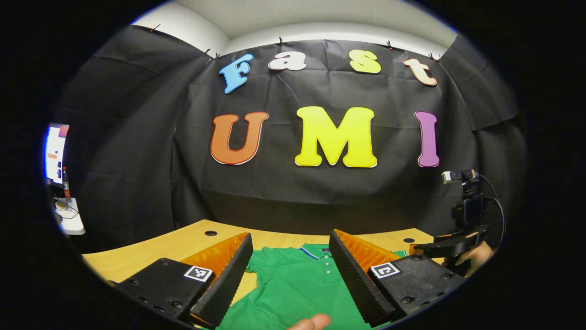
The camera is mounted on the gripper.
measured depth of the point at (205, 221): 22.5 inches.
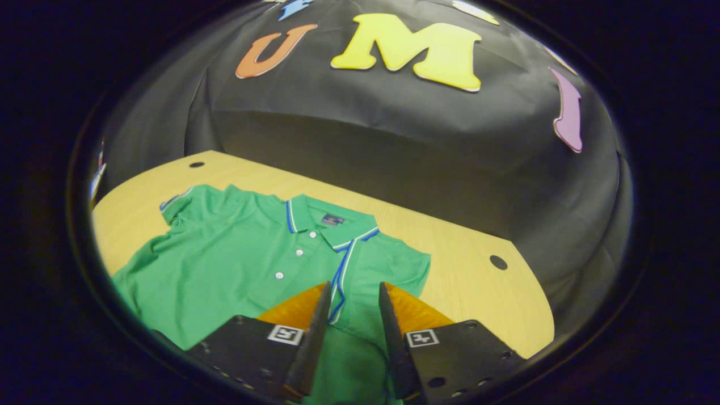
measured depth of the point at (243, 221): 11.0 inches.
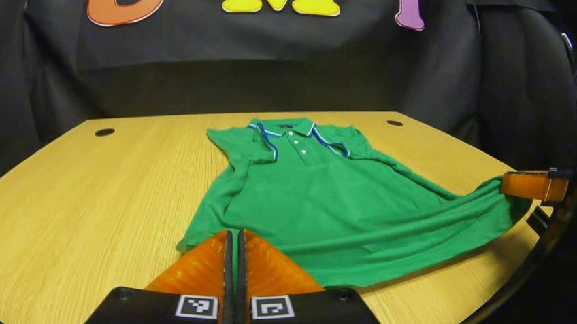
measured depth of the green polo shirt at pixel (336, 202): 10.5 inches.
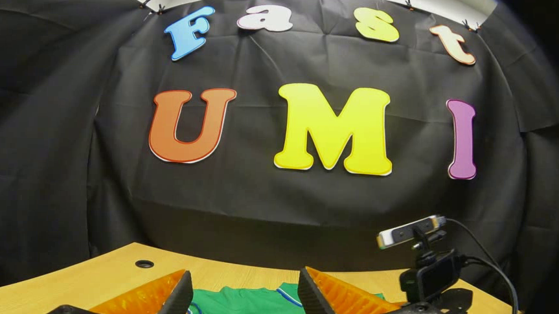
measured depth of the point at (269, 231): 20.7 inches.
